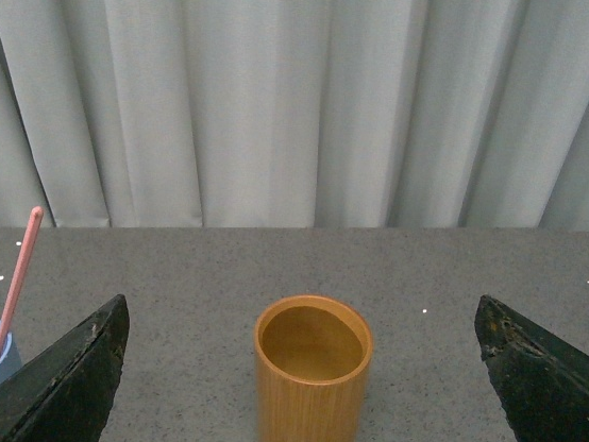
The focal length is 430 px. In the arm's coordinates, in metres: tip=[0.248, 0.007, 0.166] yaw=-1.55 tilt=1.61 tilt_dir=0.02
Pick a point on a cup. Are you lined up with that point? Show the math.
Cup: pixel (314, 344)
Going straight down, the gripper lands: below the image
Offset right in the image ≈ 0.031 m
Offset up in the image ≈ 0.177 m
Image right, in the arm's axes = (cos(yaw), sin(yaw)) = (cos(-1.55), sin(-1.55)) = (0.021, -1.000)
Image up, in the arm's axes = (-sin(yaw), cos(yaw)) = (1.000, 0.021)
Move = offset right × image right + offset up × image up = 0.031 × (0.021, -1.000) + 0.177 × (1.000, 0.021) = (0.178, -0.027) m
Target = tip + move = (0.248, 0.007) + (0.178, -0.027) = (0.426, -0.020) m
Distance to move = √(0.178² + (-0.027)²) = 0.180 m
Lined up (within 0.02 m)? 0.180 ≥ 0.02, so no
